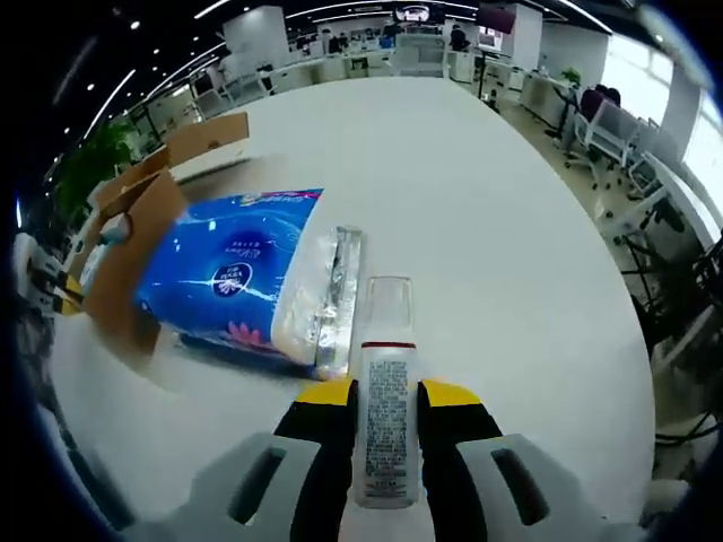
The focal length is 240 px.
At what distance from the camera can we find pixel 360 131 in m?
0.314

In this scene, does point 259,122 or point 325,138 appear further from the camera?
point 259,122

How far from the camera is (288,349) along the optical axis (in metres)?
0.101

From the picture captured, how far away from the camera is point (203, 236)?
114 millimetres

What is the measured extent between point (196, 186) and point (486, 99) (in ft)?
12.182

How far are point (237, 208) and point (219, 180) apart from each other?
0.244 meters

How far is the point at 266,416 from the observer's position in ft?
0.386

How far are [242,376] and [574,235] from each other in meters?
0.318

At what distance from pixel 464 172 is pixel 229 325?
0.854ft

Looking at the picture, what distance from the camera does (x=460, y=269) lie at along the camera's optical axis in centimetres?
16.8

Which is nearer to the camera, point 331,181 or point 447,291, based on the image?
point 447,291

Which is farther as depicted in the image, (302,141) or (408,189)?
(302,141)

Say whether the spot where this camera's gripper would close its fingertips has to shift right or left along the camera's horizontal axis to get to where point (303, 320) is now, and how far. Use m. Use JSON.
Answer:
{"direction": "left", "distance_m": 0.050}

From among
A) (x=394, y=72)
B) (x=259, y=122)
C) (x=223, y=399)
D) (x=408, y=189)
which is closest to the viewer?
(x=223, y=399)

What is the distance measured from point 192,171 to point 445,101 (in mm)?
553

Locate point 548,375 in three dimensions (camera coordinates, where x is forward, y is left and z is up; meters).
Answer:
(0.118, -0.113, -0.067)

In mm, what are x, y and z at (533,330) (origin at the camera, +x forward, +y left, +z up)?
(137, -108, -38)

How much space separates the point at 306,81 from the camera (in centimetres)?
221.7

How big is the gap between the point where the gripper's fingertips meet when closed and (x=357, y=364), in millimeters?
25

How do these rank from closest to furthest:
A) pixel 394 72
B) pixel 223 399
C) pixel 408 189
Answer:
pixel 223 399
pixel 408 189
pixel 394 72

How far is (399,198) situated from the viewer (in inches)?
8.50

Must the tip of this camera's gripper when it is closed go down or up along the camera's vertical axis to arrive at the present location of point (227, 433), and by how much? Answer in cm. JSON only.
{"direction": "down", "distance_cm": 5.0}

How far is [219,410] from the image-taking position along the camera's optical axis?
4.62 inches

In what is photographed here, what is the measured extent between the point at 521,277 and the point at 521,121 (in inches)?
145.17

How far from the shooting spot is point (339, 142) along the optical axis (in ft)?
0.971

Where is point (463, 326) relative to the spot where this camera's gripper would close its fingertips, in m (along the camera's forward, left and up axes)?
(0.016, -0.043, 0.022)

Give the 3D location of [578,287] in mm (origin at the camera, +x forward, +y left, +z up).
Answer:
(150, -171, -10)
